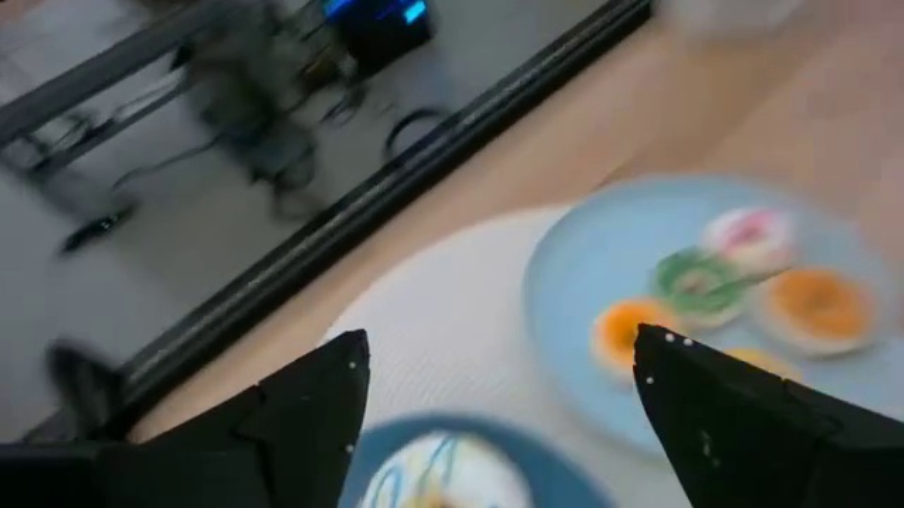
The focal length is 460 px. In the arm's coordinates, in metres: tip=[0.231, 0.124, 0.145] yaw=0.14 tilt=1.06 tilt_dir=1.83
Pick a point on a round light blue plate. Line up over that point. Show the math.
Round light blue plate: pixel (560, 486)
Going straight down, the gripper lands at: (540, 487)
Error right in the picture ≈ 0.009 m
Error up in the picture ≈ 0.000 m
Picture right, in the arm's axes = (cos(yaw), sin(yaw)) = (cos(0.14), sin(0.14)) = (0.990, 0.140)
Picture up, in the arm's axes = (-sin(yaw), cos(yaw)) = (-0.140, 0.990)
Move = error right × picture right + error up × picture up = 0.009 × (0.990, 0.140) + 0.000 × (-0.140, 0.990) = (0.009, 0.001) m
New position = tip + move = (0.231, 0.124) + (0.009, 0.001) = (0.240, 0.125) m
Distance to move = √(0.009² + 0.001²) = 0.009 m
Already lined up (within 0.02 m)? 0.009 < 0.02, so yes
